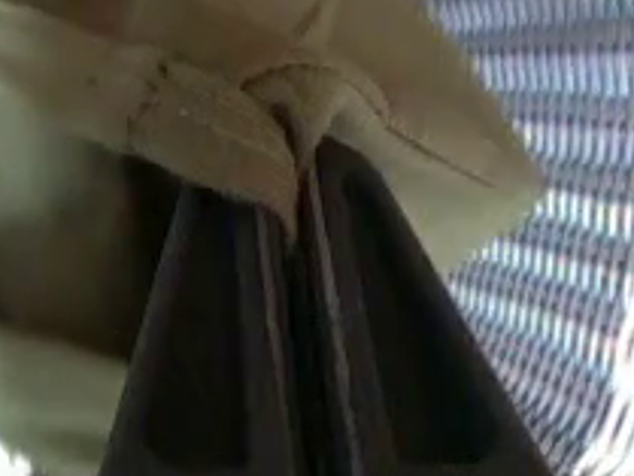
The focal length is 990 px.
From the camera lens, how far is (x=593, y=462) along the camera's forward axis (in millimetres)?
478

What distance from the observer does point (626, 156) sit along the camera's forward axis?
46.7cm

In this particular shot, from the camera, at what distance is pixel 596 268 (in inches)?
19.23

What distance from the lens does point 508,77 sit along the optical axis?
1.644 feet

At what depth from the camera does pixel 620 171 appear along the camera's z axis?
0.471 meters

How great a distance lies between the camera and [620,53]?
1.503 ft
